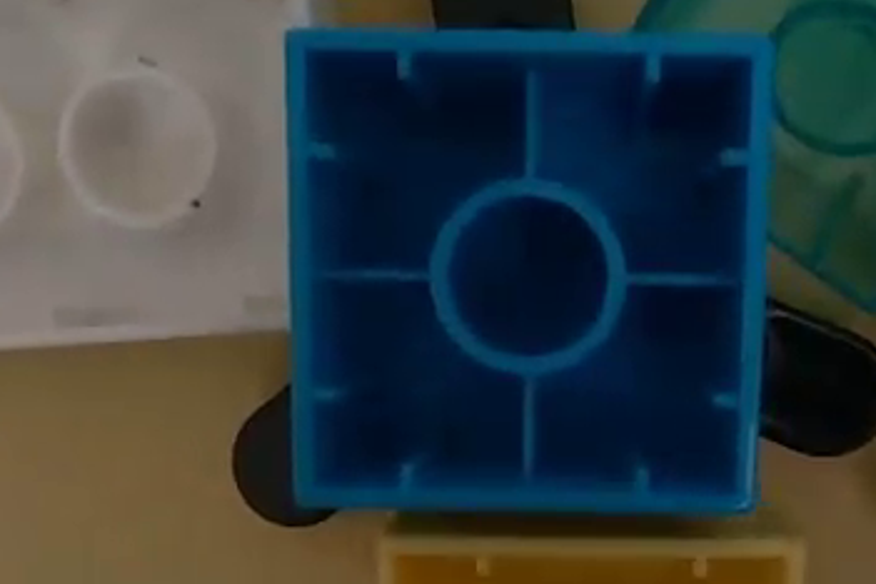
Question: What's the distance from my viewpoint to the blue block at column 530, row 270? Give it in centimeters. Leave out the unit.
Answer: 7.1

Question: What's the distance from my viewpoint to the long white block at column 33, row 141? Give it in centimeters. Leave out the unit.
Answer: 8.0

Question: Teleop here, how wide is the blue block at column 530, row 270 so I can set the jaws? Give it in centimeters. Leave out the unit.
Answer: 3.2

